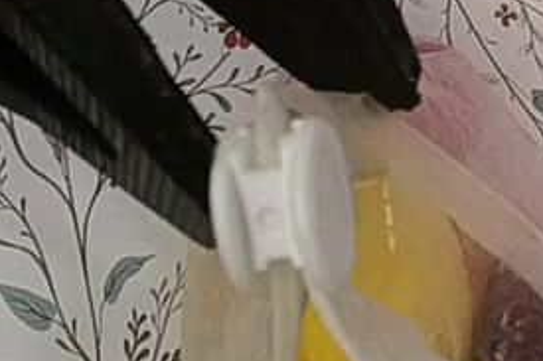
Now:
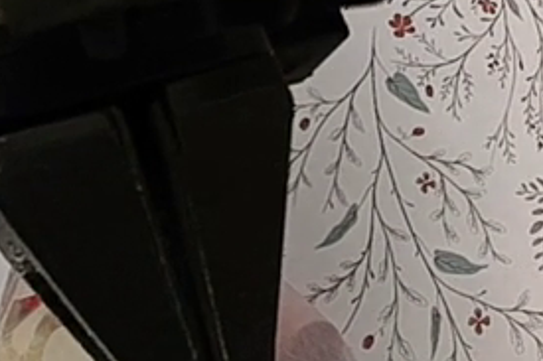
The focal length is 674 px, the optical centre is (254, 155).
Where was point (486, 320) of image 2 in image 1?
out of view
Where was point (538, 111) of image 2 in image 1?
out of view
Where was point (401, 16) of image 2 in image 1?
out of view
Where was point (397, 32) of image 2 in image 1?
out of view
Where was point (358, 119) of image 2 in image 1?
out of view
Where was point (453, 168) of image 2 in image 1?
out of view
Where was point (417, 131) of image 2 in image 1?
out of view
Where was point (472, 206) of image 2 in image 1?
out of view
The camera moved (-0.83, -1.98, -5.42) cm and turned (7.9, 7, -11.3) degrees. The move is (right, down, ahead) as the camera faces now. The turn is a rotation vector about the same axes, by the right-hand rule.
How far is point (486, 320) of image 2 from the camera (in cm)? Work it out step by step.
In image 1: out of view, so can't triangulate
Depth by eye ≈ 36.2 cm
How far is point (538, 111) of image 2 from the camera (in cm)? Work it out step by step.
In image 1: out of view, so can't triangulate
Depth by eye ≈ 42.6 cm
